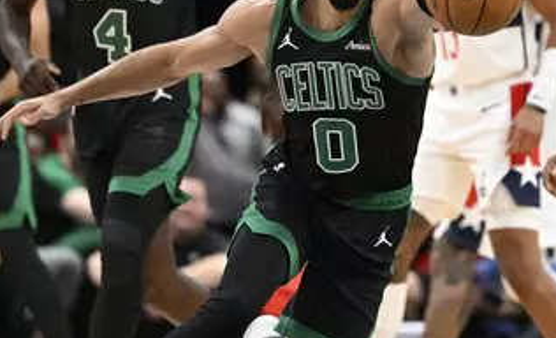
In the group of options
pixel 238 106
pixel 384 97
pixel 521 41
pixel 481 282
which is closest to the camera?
pixel 384 97

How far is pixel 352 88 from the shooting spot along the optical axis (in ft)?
37.0

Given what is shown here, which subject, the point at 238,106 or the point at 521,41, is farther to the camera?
the point at 238,106

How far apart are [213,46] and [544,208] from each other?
4582 millimetres

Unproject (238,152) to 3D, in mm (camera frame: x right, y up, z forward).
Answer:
(-269, 114, 26139)

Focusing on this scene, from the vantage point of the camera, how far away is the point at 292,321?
11821mm

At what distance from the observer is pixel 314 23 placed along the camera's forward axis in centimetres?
1140

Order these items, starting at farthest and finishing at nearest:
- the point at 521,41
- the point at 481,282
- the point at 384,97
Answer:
1. the point at 481,282
2. the point at 521,41
3. the point at 384,97

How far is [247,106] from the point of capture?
90.1 feet

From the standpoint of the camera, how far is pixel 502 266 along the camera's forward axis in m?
15.3

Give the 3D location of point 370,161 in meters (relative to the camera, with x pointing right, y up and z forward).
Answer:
(0.27, 0.02, 11.40)

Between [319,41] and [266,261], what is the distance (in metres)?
0.69

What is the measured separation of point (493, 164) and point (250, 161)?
10.9 metres

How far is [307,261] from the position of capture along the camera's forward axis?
11562mm

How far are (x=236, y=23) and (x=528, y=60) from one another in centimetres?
456

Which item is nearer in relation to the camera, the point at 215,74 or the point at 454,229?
the point at 454,229

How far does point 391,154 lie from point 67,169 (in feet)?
42.7

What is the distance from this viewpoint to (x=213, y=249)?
23.0 metres

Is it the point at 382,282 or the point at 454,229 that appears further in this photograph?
the point at 454,229

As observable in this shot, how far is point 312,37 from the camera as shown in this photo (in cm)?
1131

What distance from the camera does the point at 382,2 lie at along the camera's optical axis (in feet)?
37.0

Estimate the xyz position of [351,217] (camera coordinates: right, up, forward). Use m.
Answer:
(0.22, -0.14, 11.50)

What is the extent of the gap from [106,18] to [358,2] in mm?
2724
